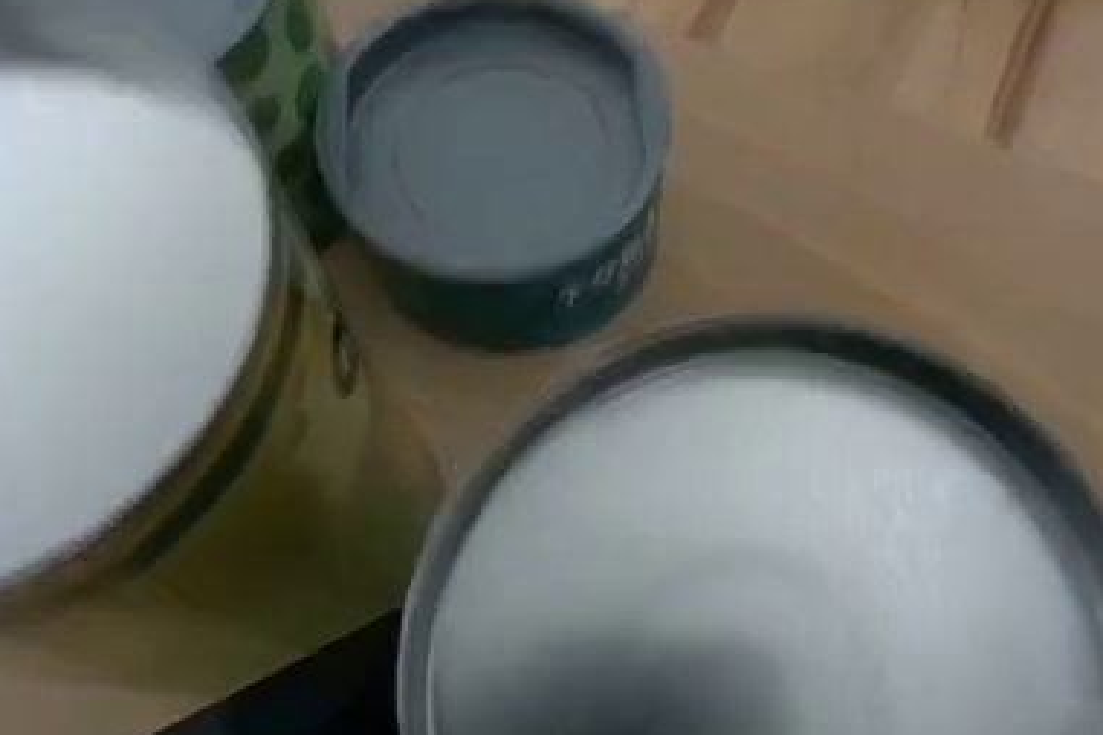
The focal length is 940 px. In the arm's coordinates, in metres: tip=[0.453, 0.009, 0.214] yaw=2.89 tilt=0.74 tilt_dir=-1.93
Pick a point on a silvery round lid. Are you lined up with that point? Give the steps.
Silvery round lid: pixel (788, 716)
Going straight down, the gripper lands at: (781, 652)
Error right in the picture ≈ -0.004 m
Error up in the picture ≈ -0.011 m
Picture right, in the arm's axes = (cos(yaw), sin(yaw)) = (cos(2.89), sin(2.89)) = (-0.969, 0.249)
Picture up, in the arm's axes = (-sin(yaw), cos(yaw)) = (-0.249, -0.969)
Move = error right × picture right + error up × picture up = -0.004 × (-0.969, 0.249) + (-0.011) × (-0.249, -0.969) = (0.007, 0.010) m
New position = tip + move = (0.453, 0.009) + (0.007, 0.010) = (0.460, 0.019) m
Distance to move = √(0.007² + 0.010²) = 0.012 m
Lined up (within 0.02 m)? 0.012 < 0.02, so yes
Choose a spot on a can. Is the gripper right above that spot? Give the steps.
Can: pixel (493, 120)
Going straight down, the gripper lands at: (781, 652)
Error right in the picture ≈ -0.046 m
Error up in the picture ≈ 0.111 m
Picture right, in the arm's axes = (cos(yaw), sin(yaw)) = (cos(2.89), sin(2.89)) = (-0.969, 0.249)
Picture up, in the arm's axes = (-sin(yaw), cos(yaw)) = (-0.249, -0.969)
Move = error right × picture right + error up × picture up = -0.046 × (-0.969, 0.249) + 0.111 × (-0.249, -0.969) = (0.017, -0.119) m
New position = tip + move = (0.453, 0.009) + (0.017, -0.119) = (0.470, -0.110) m
Distance to move = √(0.017² + (-0.119)²) = 0.120 m
Lined up (within 0.02 m)? 0.120 ≥ 0.02, so no
